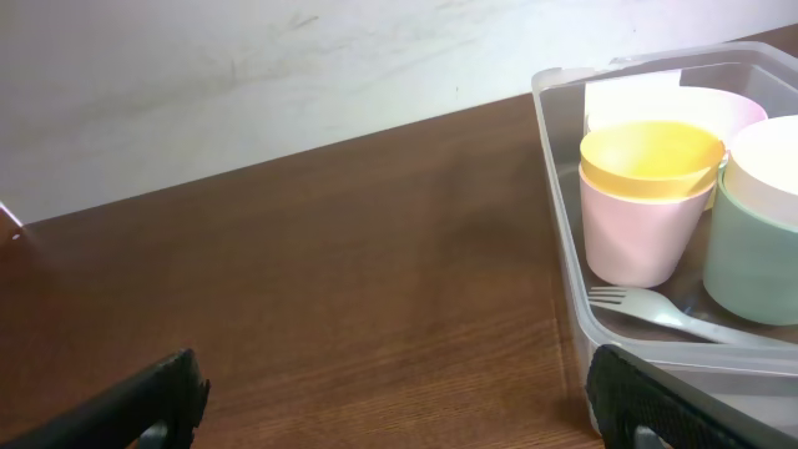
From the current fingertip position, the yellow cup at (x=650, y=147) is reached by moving 17 cm right, 0 cm up and 19 cm forward.
